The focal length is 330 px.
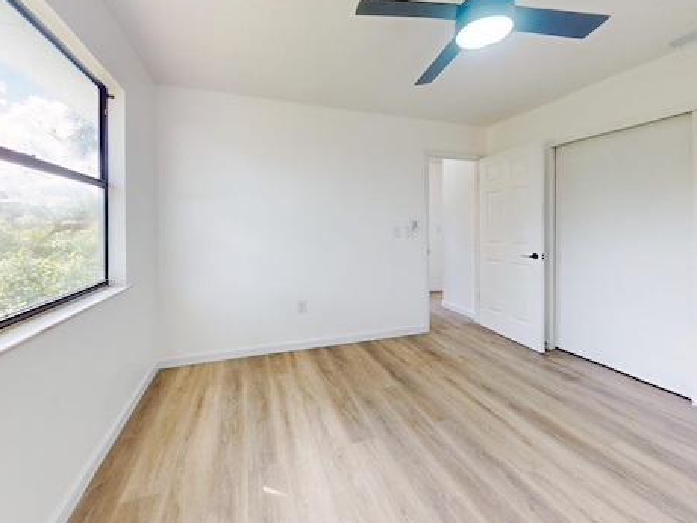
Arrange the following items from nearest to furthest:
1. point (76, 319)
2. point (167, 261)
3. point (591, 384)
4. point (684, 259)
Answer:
point (76, 319)
point (684, 259)
point (591, 384)
point (167, 261)

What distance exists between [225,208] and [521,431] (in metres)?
2.82

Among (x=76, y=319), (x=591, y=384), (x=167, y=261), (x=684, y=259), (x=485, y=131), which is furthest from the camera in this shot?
(x=485, y=131)

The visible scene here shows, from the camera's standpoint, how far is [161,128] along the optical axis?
2.87 m

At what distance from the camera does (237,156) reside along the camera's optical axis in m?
3.04

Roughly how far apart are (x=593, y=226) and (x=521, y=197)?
2.20ft

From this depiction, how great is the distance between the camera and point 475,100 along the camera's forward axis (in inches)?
112

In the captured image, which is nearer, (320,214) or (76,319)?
(76,319)

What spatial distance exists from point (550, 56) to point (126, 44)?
2808 mm

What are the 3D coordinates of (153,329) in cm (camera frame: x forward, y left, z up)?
(297, 153, -51)

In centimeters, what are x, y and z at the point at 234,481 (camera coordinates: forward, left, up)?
(179, 52, -103)

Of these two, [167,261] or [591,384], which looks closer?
[591,384]

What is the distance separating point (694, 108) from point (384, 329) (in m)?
3.10

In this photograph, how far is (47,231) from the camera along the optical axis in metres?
1.62

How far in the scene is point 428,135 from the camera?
3476 millimetres

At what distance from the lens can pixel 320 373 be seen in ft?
9.40

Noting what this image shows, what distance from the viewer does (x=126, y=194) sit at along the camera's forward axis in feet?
7.38

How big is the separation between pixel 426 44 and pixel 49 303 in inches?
94.9

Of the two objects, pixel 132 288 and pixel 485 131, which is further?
pixel 485 131

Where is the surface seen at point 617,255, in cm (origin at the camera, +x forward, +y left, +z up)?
(250, -224, 7)

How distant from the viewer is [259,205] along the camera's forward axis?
124 inches

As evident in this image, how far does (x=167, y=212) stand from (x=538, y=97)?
346 cm

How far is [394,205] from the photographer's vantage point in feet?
11.4
